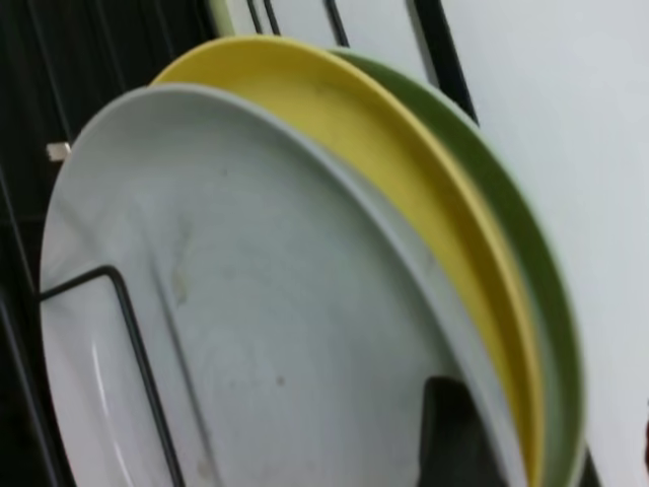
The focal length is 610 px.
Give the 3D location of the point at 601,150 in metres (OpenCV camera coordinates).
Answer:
(0.101, -0.039, 0.217)

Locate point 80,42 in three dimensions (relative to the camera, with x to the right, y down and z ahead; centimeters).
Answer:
(-10.8, -10.2, 28.8)

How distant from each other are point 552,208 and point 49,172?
0.679ft

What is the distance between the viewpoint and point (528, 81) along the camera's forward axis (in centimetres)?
23.1

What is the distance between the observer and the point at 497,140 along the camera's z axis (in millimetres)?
241

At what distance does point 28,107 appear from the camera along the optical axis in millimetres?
270

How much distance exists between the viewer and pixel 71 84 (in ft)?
0.923

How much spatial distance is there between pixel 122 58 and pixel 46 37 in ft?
0.112

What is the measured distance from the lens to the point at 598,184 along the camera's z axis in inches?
8.60

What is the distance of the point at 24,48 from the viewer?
0.895 feet

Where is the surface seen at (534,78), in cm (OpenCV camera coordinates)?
(8.2, -6.8, 23.0)

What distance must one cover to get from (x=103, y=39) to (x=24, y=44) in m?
0.036

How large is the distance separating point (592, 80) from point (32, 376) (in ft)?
0.772

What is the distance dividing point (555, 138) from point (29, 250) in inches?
8.30

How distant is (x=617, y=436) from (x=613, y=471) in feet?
0.045

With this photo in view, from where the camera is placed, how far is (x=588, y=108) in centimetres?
21.9

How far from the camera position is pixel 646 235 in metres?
0.210

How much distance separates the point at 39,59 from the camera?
27.6 centimetres
